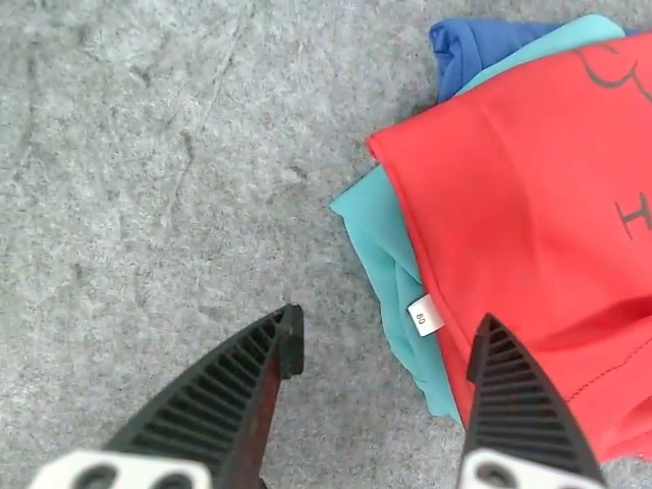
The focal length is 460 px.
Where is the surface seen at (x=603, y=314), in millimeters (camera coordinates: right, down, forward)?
(113, 29, 196)

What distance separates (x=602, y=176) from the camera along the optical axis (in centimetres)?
18.7

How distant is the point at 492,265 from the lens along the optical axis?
0.185 metres

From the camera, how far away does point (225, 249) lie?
228 mm

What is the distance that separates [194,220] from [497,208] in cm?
14.0

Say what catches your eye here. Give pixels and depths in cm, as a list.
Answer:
- blue shirt [470,40]: 19.5 cm
- teal shirt [382,234]: 21.5 cm
- red shirt [531,184]: 17.8 cm

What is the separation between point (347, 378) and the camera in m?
0.244

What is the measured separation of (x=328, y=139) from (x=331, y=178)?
20 millimetres

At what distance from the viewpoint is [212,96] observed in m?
0.219

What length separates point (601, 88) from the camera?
0.182 meters

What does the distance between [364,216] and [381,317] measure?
0.058m

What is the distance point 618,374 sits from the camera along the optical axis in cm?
18.4

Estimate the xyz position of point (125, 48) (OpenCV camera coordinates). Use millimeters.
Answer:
(-97, -90, 212)

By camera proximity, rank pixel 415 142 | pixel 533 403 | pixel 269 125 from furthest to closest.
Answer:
1. pixel 269 125
2. pixel 415 142
3. pixel 533 403

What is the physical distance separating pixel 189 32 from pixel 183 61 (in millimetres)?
14

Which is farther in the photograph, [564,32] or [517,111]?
[564,32]

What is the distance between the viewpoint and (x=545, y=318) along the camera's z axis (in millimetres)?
193

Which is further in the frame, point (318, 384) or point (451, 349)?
point (318, 384)
